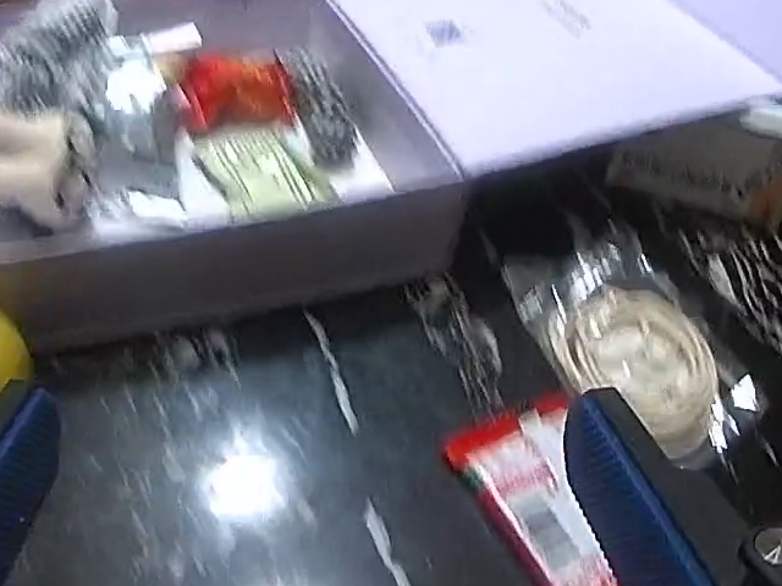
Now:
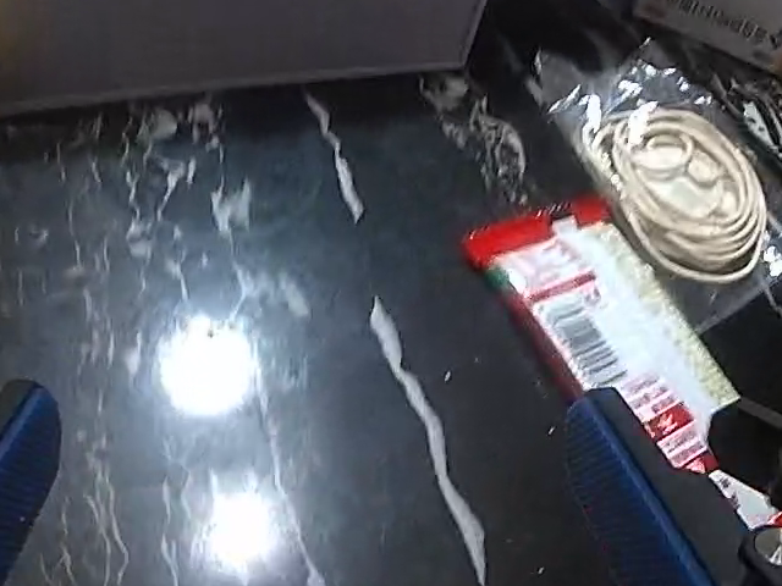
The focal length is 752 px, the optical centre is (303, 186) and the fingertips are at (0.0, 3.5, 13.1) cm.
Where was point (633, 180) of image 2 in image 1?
[594, 371]
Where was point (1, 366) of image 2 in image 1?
[71, 575]
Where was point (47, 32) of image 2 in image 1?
[77, 280]
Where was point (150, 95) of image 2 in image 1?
[172, 323]
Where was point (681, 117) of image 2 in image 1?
[641, 300]
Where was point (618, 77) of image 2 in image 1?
[586, 263]
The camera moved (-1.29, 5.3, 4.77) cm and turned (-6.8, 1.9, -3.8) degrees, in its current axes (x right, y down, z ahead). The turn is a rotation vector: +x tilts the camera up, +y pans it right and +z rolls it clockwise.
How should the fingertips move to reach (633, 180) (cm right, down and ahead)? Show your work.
In image 1: (594, 371)
Lens distortion: too large to triangulate
Depth ~ 26.1 cm
Right of the camera ~ 12.3 cm
Down from the camera ~ -0.2 cm
From the fingertips = (right, down, depth) - fingertips = (12.3, -0.2, 26.1) - (0.0, 3.5, 13.1) = (12.3, -3.7, 13.0) cm
Between the fingers? no
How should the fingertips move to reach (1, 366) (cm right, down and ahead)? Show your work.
In image 1: (71, 575)
Lens distortion: too large to triangulate
Depth ~ 19.5 cm
Right of the camera ~ -8.5 cm
Down from the camera ~ 5.1 cm
From the fingertips = (right, down, depth) - fingertips = (-8.5, 5.1, 19.5) - (0.0, 3.5, 13.1) = (-8.5, 1.6, 6.4) cm
Between the fingers? no
